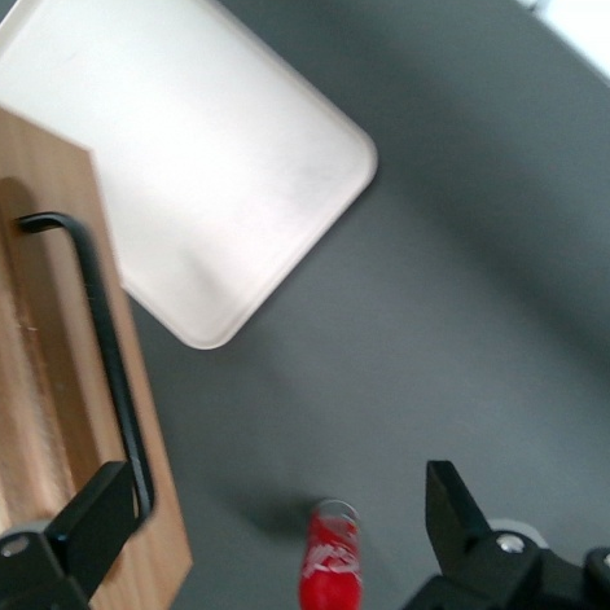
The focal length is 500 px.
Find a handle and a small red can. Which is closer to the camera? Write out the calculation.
Handle: at (108, 345), depth ≈ 20.0 cm
Small red can: at (328, 573), depth ≈ 40.1 cm
Compare the depths: 20.0 < 40.1
Closer to the camera: handle
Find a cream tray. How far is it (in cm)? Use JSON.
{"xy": [184, 158], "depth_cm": 49.7}
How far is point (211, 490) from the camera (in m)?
0.526
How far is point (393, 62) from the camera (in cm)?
47.1
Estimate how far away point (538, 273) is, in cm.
47.6
